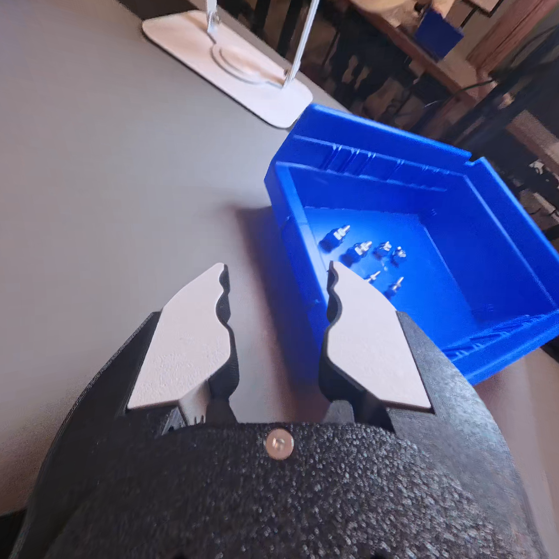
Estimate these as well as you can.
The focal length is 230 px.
Query: From where this photo was taken, how far away is the grey table at (106, 181)?
Result: 19.9 cm
Query: From where this photo was taken, how far away is the small silver bolts at (361, 248)?
Result: 26.6 cm
Query: From where this photo was taken, how far away is pixel (417, 127)?
Result: 152.3 cm
